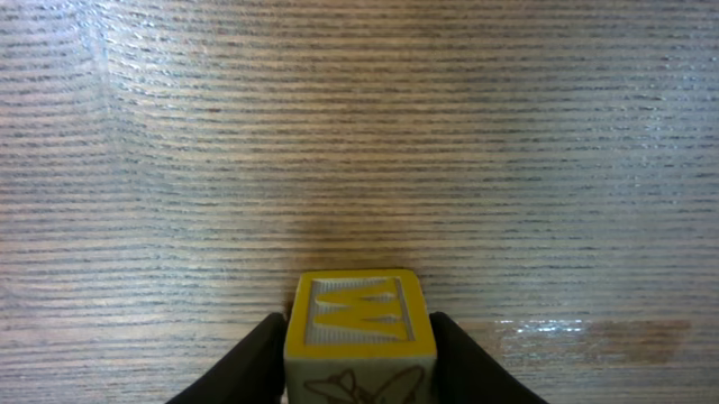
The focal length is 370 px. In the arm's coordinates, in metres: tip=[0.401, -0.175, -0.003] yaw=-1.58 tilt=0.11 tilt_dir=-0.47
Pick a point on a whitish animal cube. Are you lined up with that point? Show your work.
Whitish animal cube: at (361, 349)
Spot straight below the gripper: (356, 331)
Error right in the image ≈ 0.000 m
Error up in the image ≈ 0.011 m (measured in the arm's xy plane; from this camera angle, the point appears below the landing spot)
Image right, in the arm's axes = (cos(yaw), sin(yaw)) = (cos(-1.58), sin(-1.58)) = (-0.009, -1.000)
Image up, in the arm's axes = (-sin(yaw), cos(yaw)) = (1.000, -0.009)
Move = error right * image right + error up * image up = 0.000 * (-0.009, -1.000) + 0.011 * (1.000, -0.009) = (0.011, 0.000) m
Target = tip + move = (0.401, -0.175) + (0.011, 0.000) = (0.412, -0.175) m
Distance to move = sqrt(0.011^2 + 0.000^2) = 0.011 m
Lined up (within 0.02 m)? 0.011 < 0.02, so yes
